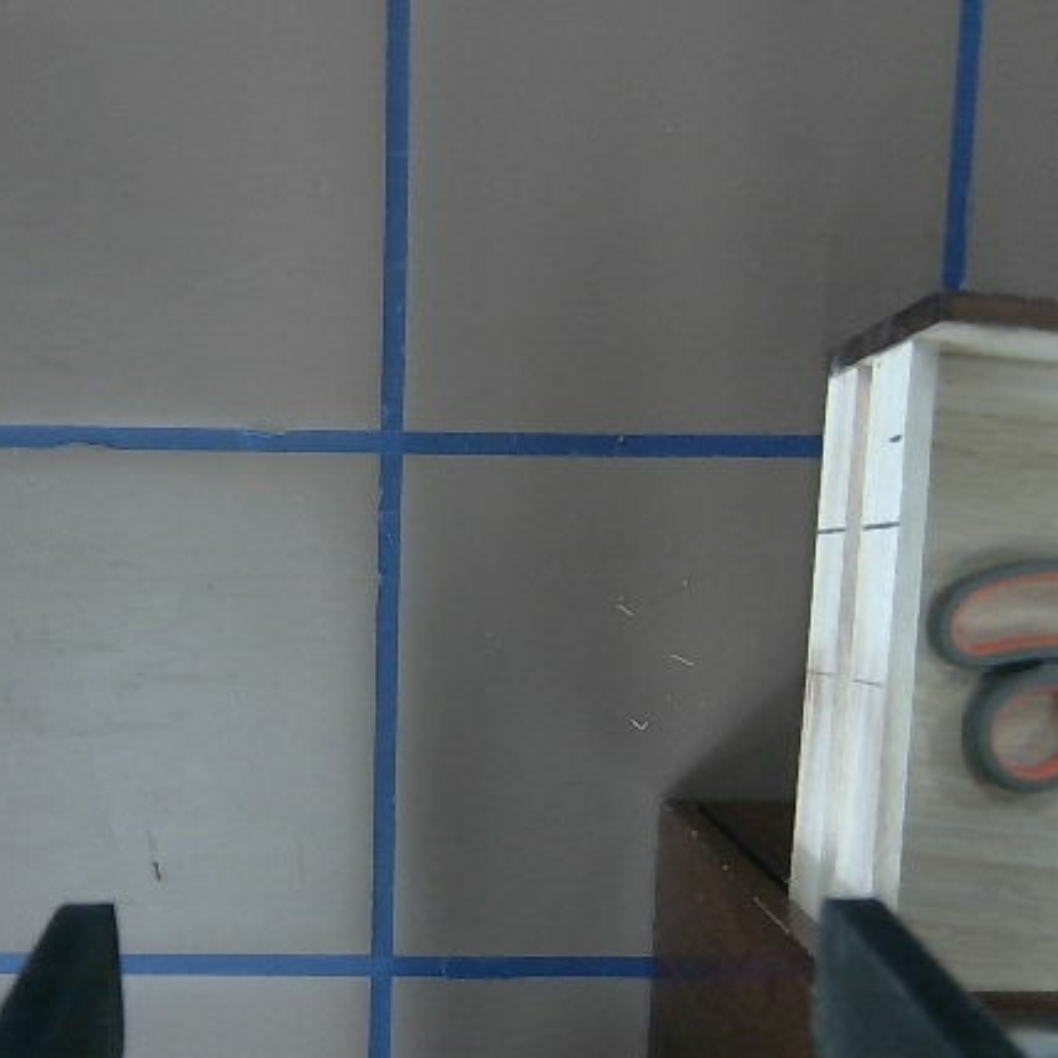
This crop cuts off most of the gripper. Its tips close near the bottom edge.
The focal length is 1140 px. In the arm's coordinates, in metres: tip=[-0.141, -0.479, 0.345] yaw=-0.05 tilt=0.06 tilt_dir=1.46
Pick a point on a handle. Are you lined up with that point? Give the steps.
Handle: pixel (1034, 611)
Going straight down, the gripper lands at: (398, 690)
Gap right in the image: about 0.217 m
Gap up in the image: about 0.040 m
Image right, in the arm's axes = (cos(yaw), sin(yaw)) = (cos(-0.05), sin(-0.05)) = (0.999, -0.050)
Image up, in the arm's axes = (-sin(yaw), cos(yaw)) = (0.050, 0.999)
Move = gap right * image right + gap up * image up = 0.217 * (0.999, -0.050) + 0.040 * (0.050, 0.999) = (0.219, 0.029) m
Goal = tip + move = (-0.141, -0.479) + (0.219, 0.029) = (0.078, -0.450) m
Distance to move = sqrt(0.219^2 + 0.029^2) = 0.221 m
Lined up (within 0.02 m)? 0.221 >= 0.02, so no
